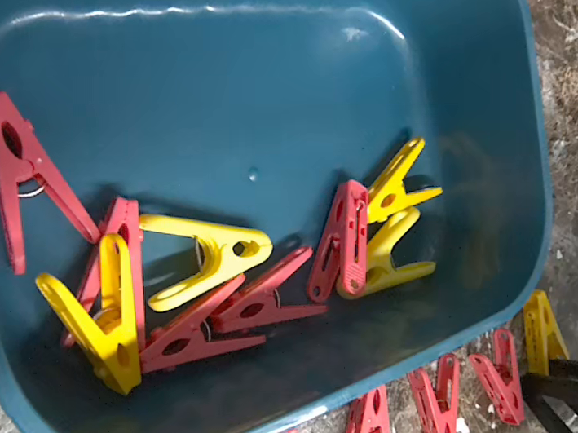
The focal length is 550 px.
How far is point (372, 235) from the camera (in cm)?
28.2
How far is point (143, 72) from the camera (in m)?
0.217
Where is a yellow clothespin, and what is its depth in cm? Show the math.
Pixel: (540, 334)
Opposite edges: (543, 290), (546, 376)
Size in the image = √((546 − 543)² + (376 − 290)²) = 86 px
Physical size ≈ 5.2 cm
Depth = focal length × physical size ÷ size in the image = 550 × 5.2 ÷ 86 = 33.3 cm
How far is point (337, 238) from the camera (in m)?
0.260
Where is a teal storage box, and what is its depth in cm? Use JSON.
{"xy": [203, 72], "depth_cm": 23.1}
